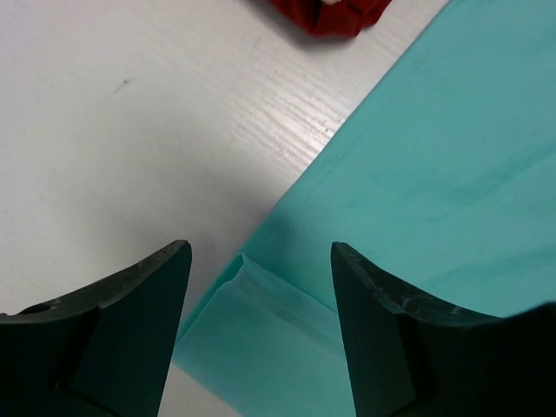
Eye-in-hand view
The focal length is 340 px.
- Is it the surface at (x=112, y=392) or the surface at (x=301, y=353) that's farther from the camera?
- The surface at (x=301, y=353).
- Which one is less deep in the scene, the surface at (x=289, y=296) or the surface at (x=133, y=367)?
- The surface at (x=133, y=367).
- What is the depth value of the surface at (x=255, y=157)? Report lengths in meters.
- 0.208 m.
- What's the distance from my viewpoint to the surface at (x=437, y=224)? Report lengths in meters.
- 0.211 m.
